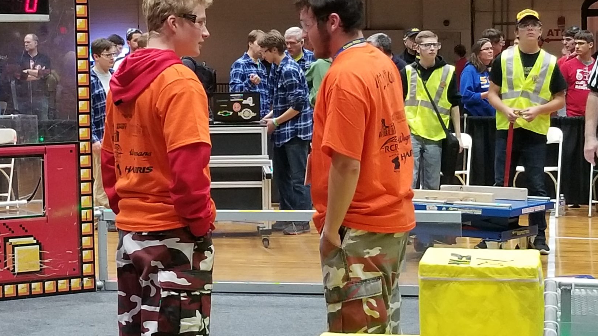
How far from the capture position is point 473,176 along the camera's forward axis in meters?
10.3

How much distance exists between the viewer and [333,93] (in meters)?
2.92

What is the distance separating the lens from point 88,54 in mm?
6139

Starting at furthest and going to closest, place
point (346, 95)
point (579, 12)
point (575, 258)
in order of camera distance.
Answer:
1. point (579, 12)
2. point (575, 258)
3. point (346, 95)

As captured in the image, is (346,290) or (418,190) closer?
(346,290)

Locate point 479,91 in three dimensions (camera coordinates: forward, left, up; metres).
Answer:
(10.26, -1.88, 0.79)

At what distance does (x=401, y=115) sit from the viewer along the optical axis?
123 inches

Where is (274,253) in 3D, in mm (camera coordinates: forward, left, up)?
(6600, 168, -576)

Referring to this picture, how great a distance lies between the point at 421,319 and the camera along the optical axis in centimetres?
261

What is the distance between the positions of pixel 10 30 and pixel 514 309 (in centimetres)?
434

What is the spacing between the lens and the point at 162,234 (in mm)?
3033

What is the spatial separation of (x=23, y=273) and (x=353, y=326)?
11.7 feet

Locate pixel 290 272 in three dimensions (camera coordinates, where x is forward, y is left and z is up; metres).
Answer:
(6.38, 0.06, -0.68)

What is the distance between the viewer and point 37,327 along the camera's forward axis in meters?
5.33

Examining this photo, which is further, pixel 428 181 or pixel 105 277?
pixel 428 181

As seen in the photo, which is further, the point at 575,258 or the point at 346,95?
the point at 575,258

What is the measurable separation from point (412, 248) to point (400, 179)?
3255 mm

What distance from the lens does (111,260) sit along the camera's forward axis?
23.4 feet

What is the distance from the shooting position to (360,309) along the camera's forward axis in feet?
9.98

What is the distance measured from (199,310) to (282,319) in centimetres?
247

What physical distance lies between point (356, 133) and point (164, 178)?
2.02 ft

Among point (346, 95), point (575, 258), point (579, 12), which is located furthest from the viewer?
point (579, 12)

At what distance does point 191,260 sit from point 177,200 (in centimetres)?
25
